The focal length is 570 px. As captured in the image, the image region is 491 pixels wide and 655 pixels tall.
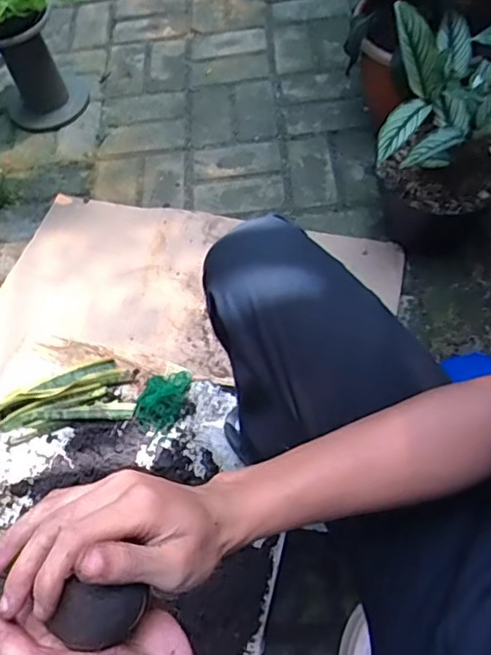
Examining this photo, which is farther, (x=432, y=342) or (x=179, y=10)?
(x=179, y=10)

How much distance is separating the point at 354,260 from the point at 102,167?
0.59 m

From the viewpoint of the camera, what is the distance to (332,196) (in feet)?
3.71

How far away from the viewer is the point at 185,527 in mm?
331

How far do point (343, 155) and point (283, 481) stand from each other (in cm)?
92.9

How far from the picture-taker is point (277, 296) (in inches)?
18.04

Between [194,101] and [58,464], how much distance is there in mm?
883

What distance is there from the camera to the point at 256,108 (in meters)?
1.29

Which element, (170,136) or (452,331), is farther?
(170,136)

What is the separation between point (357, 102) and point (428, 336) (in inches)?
22.86

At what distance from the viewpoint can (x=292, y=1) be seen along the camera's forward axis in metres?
1.48

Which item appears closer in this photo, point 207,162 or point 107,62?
point 207,162

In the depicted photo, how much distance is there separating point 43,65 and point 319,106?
2.062 ft

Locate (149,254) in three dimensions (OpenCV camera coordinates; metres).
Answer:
(-0.184, -0.140, 1.095)

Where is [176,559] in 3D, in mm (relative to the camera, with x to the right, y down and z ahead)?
(-38, 129, 318)

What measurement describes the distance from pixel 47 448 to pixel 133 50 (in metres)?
1.04

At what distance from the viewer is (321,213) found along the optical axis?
111.6 centimetres

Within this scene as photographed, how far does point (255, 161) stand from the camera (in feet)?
3.97

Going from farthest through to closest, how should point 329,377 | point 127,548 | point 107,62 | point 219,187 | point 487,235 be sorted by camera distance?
1. point 107,62
2. point 219,187
3. point 487,235
4. point 329,377
5. point 127,548

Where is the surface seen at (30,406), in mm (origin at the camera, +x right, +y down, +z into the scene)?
(-348, 128, 922)

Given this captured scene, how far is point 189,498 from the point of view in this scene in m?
0.35

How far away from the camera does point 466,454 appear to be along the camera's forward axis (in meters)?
0.41

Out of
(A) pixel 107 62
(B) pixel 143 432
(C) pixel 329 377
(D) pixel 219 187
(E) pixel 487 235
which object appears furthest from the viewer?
(A) pixel 107 62
